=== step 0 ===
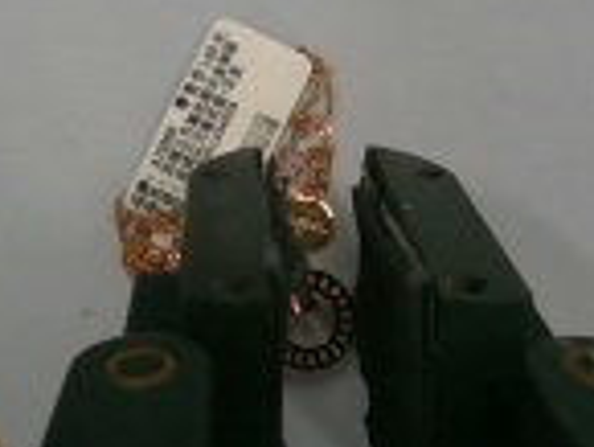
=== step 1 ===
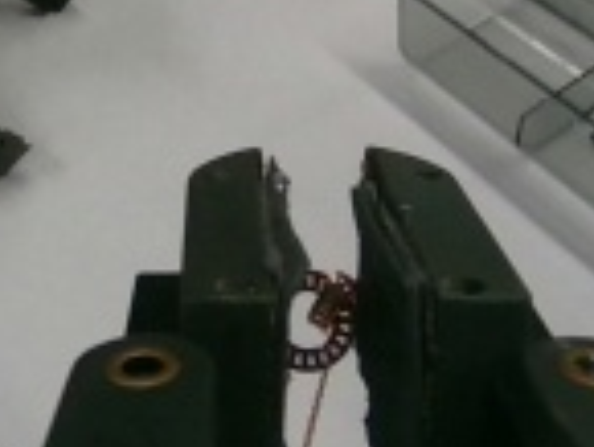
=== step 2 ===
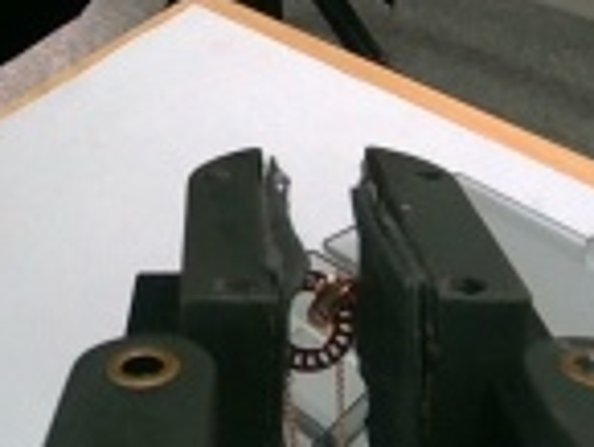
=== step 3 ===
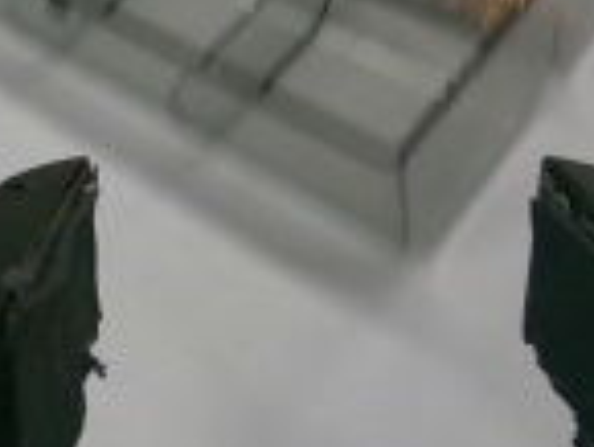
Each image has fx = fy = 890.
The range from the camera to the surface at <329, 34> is 0.233 meters.
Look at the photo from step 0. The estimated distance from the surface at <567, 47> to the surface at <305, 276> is 0.056 meters.
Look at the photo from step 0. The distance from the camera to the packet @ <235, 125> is 0.120 meters.
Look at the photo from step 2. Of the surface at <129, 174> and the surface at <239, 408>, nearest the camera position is the surface at <239, 408>.
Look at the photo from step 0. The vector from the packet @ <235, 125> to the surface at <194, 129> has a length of 0.006 meters.
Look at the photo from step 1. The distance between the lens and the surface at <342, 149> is 0.332 meters.
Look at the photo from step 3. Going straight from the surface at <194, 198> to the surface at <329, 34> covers 0.058 meters.
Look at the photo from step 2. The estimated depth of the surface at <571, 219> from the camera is 0.495 meters.
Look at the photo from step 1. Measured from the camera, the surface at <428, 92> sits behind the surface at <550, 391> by 0.274 meters.
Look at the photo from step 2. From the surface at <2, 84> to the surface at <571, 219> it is 1.330 meters.
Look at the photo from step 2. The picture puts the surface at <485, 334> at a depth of 0.078 meters.
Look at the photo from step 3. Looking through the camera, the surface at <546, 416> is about 0.177 meters away.
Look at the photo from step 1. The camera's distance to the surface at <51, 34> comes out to 0.379 meters.
